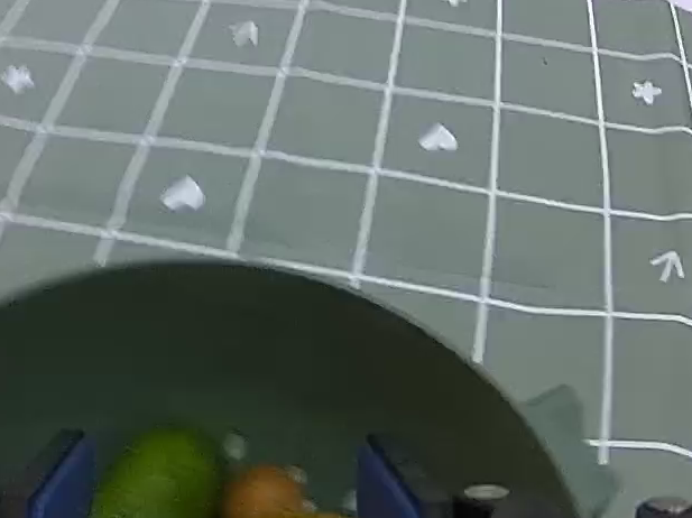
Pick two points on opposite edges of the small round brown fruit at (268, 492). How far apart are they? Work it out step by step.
Actual size ≈ 2.4 cm
Endpoints: (222, 505), (301, 484)
Size in the image = √((301 − 222)² + (505 − 484)²) = 82 px
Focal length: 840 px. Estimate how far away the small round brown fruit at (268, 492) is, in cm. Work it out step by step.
Depth = focal length × actual size ÷ size in the image = 840 × 2.4 ÷ 82 = 24.6 cm
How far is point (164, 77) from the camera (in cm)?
37.1
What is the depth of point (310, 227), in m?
0.317
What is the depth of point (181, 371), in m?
0.235
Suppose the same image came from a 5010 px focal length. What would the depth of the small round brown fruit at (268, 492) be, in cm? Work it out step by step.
Depth = focal length × actual size ÷ size in the image = 5010 × 2.4 ÷ 82 = 146.6 cm
